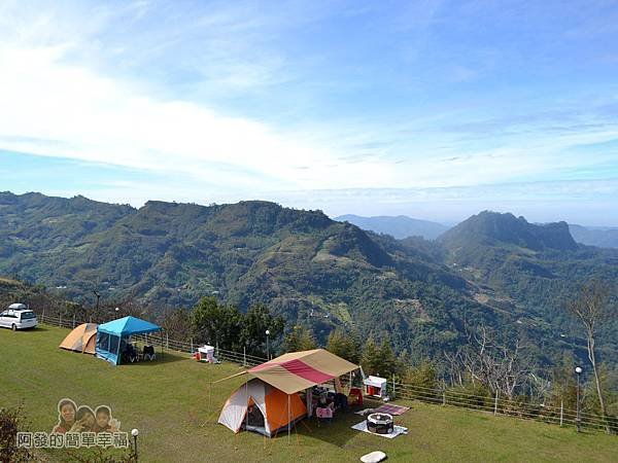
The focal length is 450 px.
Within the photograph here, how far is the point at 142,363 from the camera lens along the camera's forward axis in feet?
71.8

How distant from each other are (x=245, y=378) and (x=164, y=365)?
4312 mm

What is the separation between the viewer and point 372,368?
36469mm

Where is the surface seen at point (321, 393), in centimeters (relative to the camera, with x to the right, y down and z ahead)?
(45, 564, 1580)

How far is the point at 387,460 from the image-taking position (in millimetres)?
12172

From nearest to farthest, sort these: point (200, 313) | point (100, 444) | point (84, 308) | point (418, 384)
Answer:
point (100, 444), point (418, 384), point (200, 313), point (84, 308)

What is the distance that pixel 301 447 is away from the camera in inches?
513

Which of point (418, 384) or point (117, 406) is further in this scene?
point (418, 384)

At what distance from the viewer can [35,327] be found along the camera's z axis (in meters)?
29.8

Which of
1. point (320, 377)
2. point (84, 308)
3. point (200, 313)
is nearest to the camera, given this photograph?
point (320, 377)

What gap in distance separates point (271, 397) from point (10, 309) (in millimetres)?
23561

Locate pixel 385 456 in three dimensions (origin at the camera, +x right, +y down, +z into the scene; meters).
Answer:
(2.08, 6.09, 12.29)

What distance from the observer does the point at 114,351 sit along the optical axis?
2169 cm

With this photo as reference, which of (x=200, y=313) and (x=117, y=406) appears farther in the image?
(x=200, y=313)

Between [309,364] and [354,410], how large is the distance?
7.93ft

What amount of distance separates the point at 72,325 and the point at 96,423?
20795 mm

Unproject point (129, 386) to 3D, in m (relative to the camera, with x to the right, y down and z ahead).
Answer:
(-7.24, 6.24, 18.30)

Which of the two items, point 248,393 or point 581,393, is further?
point 581,393

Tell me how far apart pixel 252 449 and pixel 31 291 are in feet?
260

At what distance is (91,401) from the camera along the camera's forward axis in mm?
16453

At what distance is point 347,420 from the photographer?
15.1 meters

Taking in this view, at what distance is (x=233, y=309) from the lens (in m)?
37.5

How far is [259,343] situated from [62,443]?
25.1 meters
